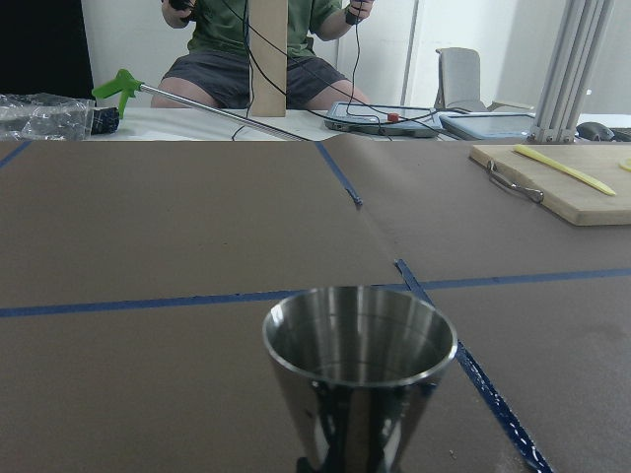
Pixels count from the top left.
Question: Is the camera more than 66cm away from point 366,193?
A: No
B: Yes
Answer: A

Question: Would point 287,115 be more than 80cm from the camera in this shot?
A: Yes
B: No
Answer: A

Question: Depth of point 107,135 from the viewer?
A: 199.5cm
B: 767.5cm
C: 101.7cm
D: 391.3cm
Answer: C

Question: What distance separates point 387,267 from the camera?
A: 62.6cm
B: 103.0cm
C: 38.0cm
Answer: C

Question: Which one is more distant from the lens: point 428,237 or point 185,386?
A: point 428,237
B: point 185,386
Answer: A

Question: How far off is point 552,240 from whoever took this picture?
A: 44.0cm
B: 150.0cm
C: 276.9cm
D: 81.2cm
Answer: A

